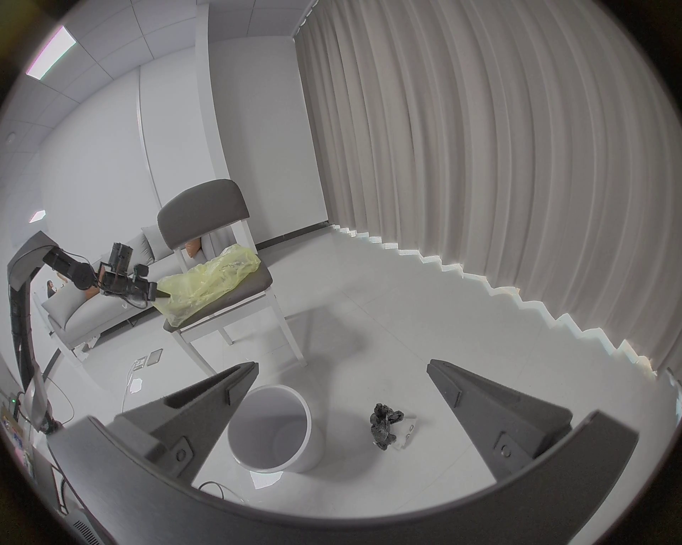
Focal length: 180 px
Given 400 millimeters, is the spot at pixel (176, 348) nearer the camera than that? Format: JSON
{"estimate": false}
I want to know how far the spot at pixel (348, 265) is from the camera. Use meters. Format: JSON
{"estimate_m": 1.485}
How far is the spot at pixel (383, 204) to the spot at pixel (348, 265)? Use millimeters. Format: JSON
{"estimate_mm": 603}
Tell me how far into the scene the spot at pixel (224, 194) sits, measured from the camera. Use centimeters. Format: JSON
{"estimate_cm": 66.0}
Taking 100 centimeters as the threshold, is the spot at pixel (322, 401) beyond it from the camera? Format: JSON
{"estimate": false}
